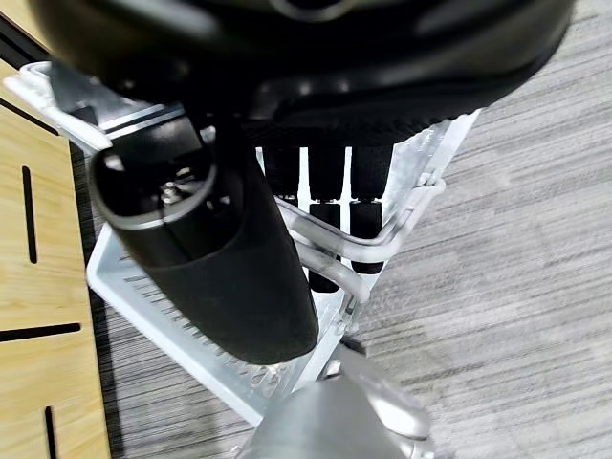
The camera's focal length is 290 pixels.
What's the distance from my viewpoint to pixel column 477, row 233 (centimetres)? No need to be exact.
Maybe 57 centimetres.
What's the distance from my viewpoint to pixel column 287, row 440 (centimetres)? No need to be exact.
Maybe 16 centimetres.
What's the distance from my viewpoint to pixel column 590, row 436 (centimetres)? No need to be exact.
Maybe 48 centimetres.
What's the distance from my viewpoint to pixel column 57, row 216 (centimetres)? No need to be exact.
Maybe 57 centimetres.
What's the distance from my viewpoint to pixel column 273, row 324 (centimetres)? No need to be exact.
Maybe 7 centimetres.
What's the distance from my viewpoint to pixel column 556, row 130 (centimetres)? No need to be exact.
Maybe 58 centimetres.
